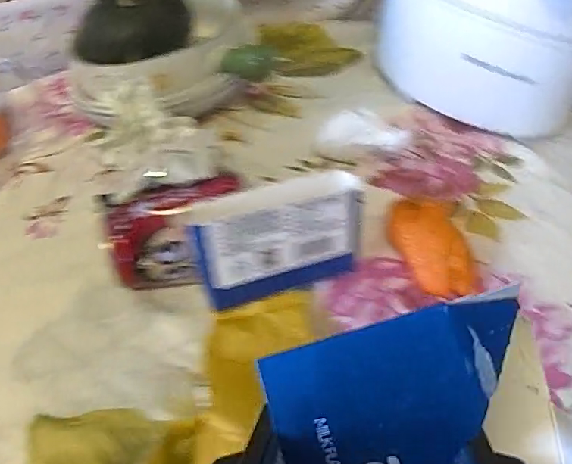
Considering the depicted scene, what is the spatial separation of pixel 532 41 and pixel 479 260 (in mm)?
184

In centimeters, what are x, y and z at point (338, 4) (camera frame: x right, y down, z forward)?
(5.3, -28.4, 52.6)

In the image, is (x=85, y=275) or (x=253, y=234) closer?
(x=253, y=234)

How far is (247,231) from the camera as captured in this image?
0.234 metres

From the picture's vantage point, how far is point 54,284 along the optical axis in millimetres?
277

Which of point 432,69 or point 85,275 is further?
point 432,69

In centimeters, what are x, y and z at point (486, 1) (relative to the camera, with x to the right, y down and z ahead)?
(14.2, -18.3, 30.4)

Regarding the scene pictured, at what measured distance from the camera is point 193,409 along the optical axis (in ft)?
0.745

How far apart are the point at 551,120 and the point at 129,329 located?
39.0 cm

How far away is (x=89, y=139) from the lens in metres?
0.373

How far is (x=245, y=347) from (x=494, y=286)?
16.4cm

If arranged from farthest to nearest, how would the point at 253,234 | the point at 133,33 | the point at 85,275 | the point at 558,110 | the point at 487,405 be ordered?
the point at 558,110 → the point at 133,33 → the point at 85,275 → the point at 253,234 → the point at 487,405

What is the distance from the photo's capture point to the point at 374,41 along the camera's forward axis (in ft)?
1.668

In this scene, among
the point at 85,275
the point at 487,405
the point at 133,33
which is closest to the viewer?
the point at 487,405

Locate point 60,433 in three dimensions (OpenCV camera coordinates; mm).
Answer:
(-125, 100, 212)

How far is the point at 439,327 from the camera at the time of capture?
0.091 m

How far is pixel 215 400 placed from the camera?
21.3 cm

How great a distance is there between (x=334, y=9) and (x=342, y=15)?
0.013 metres

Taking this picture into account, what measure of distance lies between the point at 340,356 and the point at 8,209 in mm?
326

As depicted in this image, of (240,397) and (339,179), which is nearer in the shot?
(240,397)

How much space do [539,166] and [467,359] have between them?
35.3 centimetres

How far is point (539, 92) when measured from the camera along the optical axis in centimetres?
34.4

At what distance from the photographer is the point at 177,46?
35.1 centimetres
